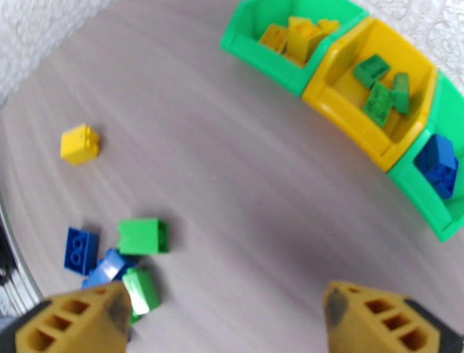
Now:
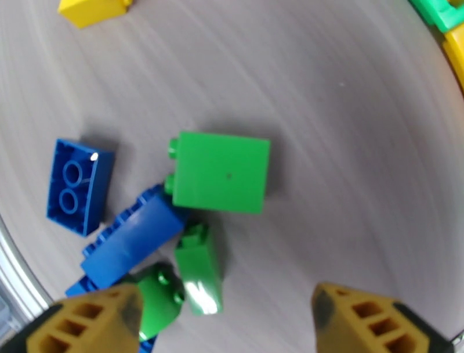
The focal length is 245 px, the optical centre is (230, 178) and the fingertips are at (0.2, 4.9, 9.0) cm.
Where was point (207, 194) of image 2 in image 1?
[133, 246]
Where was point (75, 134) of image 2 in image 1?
[79, 226]
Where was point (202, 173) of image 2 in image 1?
[131, 237]
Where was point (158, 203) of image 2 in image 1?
[114, 253]
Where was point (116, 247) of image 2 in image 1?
[97, 278]
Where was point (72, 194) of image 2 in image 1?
[77, 255]
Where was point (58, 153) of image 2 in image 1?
[69, 234]
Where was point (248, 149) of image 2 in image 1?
[148, 223]
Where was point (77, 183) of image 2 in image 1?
[79, 249]
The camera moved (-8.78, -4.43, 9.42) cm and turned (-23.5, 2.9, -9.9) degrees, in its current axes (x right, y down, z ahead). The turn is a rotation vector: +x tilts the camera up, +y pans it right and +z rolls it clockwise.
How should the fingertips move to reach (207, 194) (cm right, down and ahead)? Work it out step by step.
Same point in image 1: (133, 246)
Lens distortion: too large to triangulate
Estimated depth ≈ 10.2 cm
Right of the camera = (x - centre x) × depth / focal length = (207 - 230) × 10.2 / 245 = -1.0 cm
Down from the camera = (y - centre y) × depth / focal length = (194 - 178) × 10.2 / 245 = 0.7 cm
Offset = (right, down, depth) - fingertips = (-1.0, 0.7, 10.2) - (0.2, 4.9, 9.0) = (-1.2, -4.2, 1.2) cm
If I closed now, would that point be between the fingertips? no
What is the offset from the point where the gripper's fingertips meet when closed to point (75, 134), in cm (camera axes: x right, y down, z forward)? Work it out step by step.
Same point in image 1: (79, 226)
Lens distortion: too large to triangulate
Estimated depth ≈ 12.7 cm
Right of the camera ≈ -9.7 cm
Down from the camera ≈ -2.7 cm
Offset = (right, down, depth) - fingertips = (-9.7, -2.7, 12.7) - (0.2, 4.9, 9.0) = (-9.9, -7.6, 3.7) cm
If I closed now, would that point be between the fingertips? no
